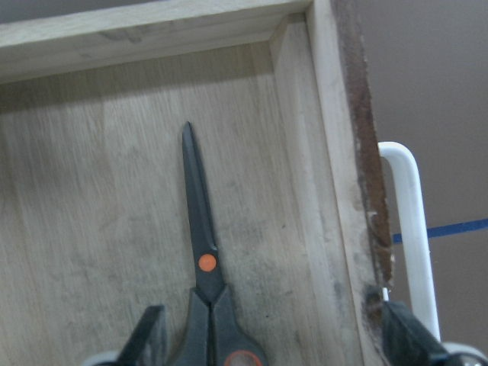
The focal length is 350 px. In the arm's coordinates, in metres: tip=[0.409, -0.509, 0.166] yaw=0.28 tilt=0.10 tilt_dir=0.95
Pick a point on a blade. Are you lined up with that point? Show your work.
Blade: at (210, 284)
Going straight down, the gripper lands at: (259, 276)
Gap right in the image ≈ -0.028 m
Gap up in the image ≈ -0.001 m
Image right, in the arm's axes = (cos(yaw), sin(yaw)) = (cos(0.28), sin(0.28)) = (0.961, 0.276)
Image up, in the arm's axes = (-sin(yaw), cos(yaw)) = (-0.276, 0.961)
Move = gap right × image right + gap up × image up = -0.028 × (0.961, 0.276) + (-0.001) × (-0.276, 0.961) = (-0.027, -0.009) m
New position = tip + move = (0.409, -0.509) + (-0.027, -0.009) = (0.382, -0.518) m
Distance to move = √((-0.027)² + (-0.009)²) = 0.028 m
Lined up (within 0.02 m)? 0.028 ≥ 0.02, so no
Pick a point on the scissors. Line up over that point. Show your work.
Scissors: at (214, 341)
Going straight down, the gripper lands at: (259, 276)
Gap right in the image ≈ -0.027 m
Gap up in the image ≈ -0.034 m
Image right, in the arm's axes = (cos(yaw), sin(yaw)) = (cos(0.28), sin(0.28)) = (0.961, 0.276)
Image up, in the arm's axes = (-sin(yaw), cos(yaw)) = (-0.276, 0.961)
Move = gap right × image right + gap up × image up = -0.027 × (0.961, 0.276) + (-0.034) × (-0.276, 0.961) = (-0.017, -0.040) m
New position = tip + move = (0.409, -0.509) + (-0.017, -0.040) = (0.392, -0.549) m
Distance to move = √((-0.017)² + (-0.040)²) = 0.043 m
Lined up before moving (within 0.02 m)? 0.043 ≥ 0.02, so no
